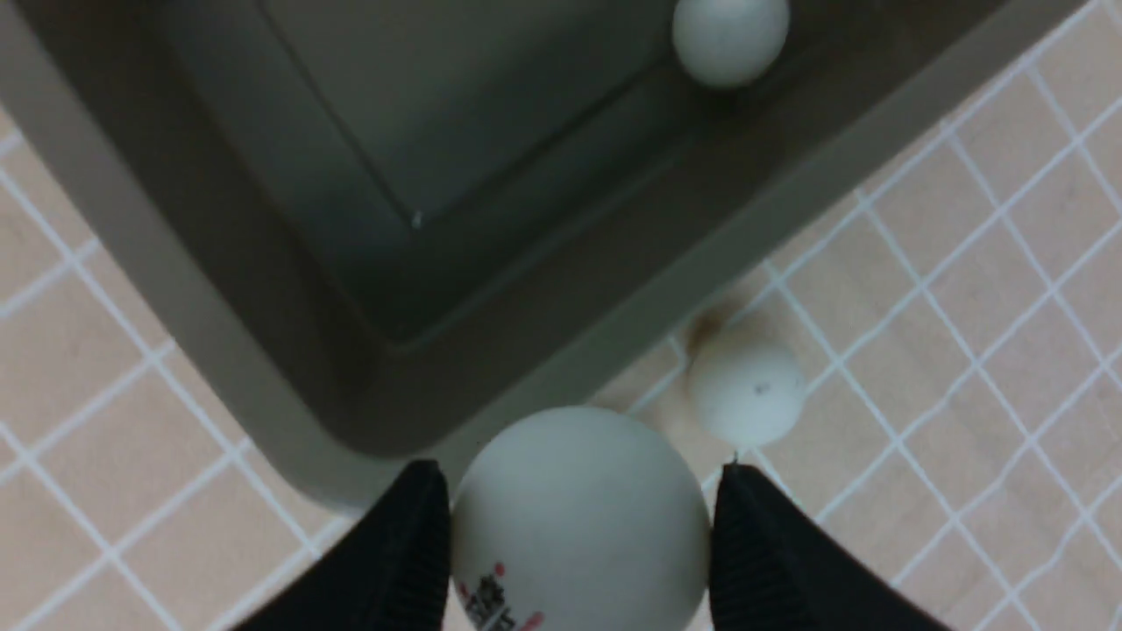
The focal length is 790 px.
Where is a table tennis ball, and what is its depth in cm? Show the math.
Location: (726, 31)
Edges: (673, 44), (783, 44)
Apparent span = 783 - 673 = 110 px
True span ≈ 3.8 cm
Depth = focal length * true span / apparent span = 790 * 3.8 / 110 = 27.3 cm
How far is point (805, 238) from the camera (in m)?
0.31
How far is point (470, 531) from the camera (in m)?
0.11
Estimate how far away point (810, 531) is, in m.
0.09
